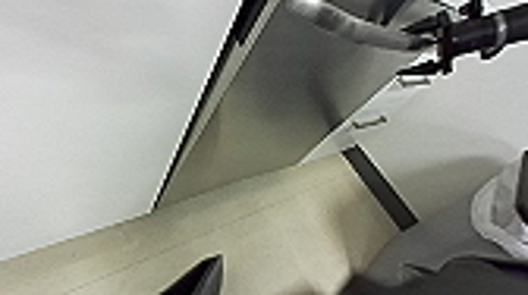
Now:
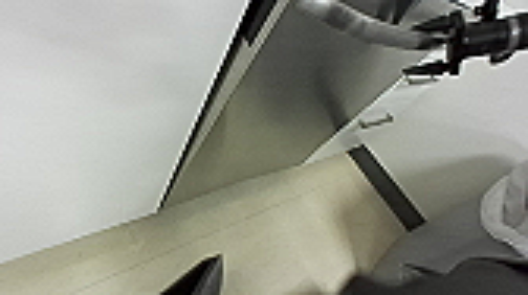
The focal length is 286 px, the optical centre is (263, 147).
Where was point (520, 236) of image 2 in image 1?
[508, 236]
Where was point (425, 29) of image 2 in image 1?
[414, 31]
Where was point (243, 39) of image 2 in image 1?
[235, 39]
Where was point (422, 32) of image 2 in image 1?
[412, 34]
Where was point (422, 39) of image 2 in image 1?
[412, 39]
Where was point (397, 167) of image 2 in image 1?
[390, 168]
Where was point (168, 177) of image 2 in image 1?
[161, 177]
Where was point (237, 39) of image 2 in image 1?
[230, 38]
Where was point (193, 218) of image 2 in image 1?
[187, 218]
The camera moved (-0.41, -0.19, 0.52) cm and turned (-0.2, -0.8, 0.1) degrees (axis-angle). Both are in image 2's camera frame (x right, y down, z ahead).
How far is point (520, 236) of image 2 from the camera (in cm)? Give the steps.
Match in image 1: (508, 236)
Lens distortion: small
With the camera's turn undone = (508, 236) rotated by (0.2, 0.8, -0.1) degrees = (515, 236)
Disparity in x = 515 - 520 = -5 px, too small to triangulate
Depth by eye ≈ 65.3 cm
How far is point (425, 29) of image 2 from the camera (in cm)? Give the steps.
Match in image 1: (414, 31)
Lens distortion: small
With the camera's turn undone = (414, 31) rotated by (0.2, 0.8, -0.1) degrees = (419, 29)
Disparity in x = 419 - 425 = -6 px, too small to triangulate
Depth by eye ≈ 48.9 cm
